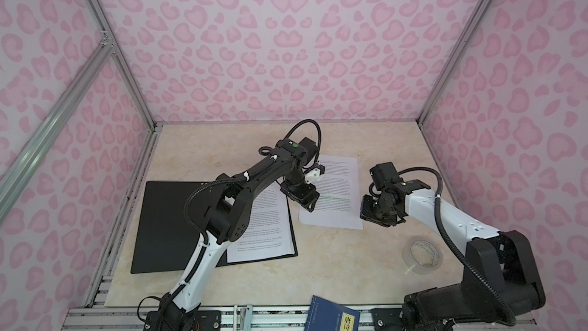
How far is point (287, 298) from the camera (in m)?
0.795
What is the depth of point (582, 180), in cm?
64.4
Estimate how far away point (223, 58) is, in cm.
103.4
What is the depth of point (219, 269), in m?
0.845
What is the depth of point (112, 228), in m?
0.972
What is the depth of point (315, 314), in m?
0.755
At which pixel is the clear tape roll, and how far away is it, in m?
(416, 259), 0.822 m
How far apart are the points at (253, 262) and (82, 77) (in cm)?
72.7
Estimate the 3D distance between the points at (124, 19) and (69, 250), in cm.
71.3
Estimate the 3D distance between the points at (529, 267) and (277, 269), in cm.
58.6
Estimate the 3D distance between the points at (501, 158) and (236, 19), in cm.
93.4
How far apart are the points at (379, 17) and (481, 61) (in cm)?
36.6
